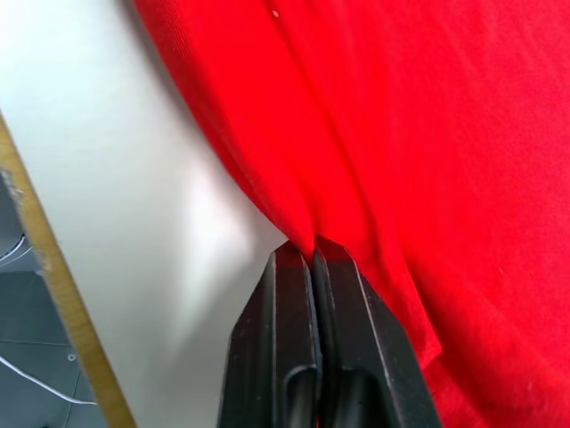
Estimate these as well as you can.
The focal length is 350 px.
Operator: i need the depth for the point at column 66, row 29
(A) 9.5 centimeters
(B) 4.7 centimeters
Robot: A
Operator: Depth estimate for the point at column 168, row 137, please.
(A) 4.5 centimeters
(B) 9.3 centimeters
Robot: B
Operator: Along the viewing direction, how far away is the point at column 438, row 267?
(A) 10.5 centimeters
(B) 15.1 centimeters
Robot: A
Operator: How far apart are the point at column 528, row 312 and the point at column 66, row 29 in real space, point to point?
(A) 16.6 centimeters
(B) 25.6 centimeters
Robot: A
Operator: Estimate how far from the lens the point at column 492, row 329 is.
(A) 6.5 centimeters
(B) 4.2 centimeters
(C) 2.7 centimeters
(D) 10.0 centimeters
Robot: D
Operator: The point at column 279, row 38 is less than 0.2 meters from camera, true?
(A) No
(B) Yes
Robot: B
